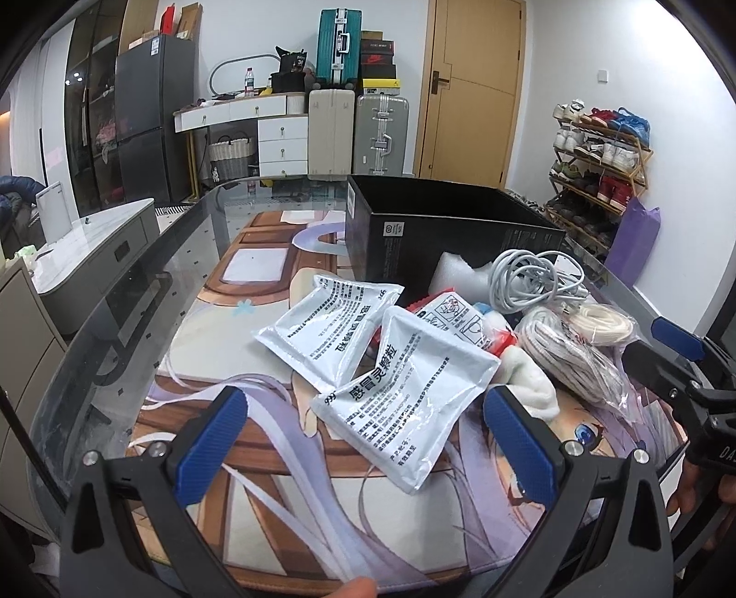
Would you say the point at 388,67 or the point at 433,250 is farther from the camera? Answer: the point at 388,67
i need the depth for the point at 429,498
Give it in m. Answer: about 0.105m
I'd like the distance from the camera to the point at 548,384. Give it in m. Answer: about 0.122m
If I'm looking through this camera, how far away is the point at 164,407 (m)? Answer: about 0.125m
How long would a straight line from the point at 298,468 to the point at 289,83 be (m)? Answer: about 2.056m
